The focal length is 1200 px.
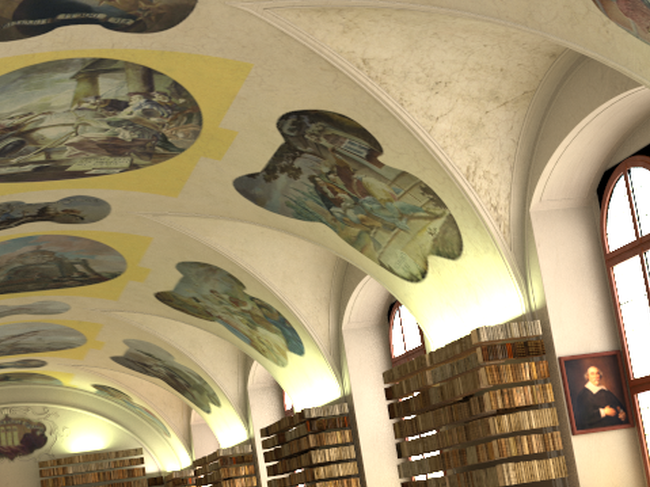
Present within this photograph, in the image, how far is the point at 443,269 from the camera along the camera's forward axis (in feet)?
57.3

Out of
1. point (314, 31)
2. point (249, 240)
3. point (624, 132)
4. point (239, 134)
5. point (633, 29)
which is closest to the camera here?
point (633, 29)

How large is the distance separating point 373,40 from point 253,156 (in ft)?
12.8

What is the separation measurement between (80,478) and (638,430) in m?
25.5

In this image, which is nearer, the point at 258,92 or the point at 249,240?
the point at 258,92

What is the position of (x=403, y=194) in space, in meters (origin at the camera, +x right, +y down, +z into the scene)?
(1.05, -0.65, 16.69)

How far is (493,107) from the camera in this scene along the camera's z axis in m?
15.2

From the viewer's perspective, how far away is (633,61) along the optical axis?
39.3 ft

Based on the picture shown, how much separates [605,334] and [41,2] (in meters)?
8.11

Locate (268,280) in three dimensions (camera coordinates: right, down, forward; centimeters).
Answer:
(-106, 68, 2242)

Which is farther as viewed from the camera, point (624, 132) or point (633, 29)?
point (624, 132)

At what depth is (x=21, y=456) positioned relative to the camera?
37808mm

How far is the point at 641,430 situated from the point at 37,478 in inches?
1048

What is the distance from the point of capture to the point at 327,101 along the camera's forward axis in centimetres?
1525

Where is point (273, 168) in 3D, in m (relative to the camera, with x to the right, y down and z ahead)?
(-0.76, -1.07, 17.67)

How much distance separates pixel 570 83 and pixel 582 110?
1.37 feet

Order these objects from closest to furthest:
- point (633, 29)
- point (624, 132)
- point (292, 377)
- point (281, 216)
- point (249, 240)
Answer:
point (633, 29) → point (624, 132) → point (281, 216) → point (249, 240) → point (292, 377)

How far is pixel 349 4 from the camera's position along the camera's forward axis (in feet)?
42.8

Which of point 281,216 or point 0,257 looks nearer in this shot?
point 281,216

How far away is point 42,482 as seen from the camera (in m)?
37.0

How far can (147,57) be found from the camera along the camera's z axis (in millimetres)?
14538

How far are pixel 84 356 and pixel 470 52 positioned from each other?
21505mm

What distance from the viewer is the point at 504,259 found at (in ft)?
52.5
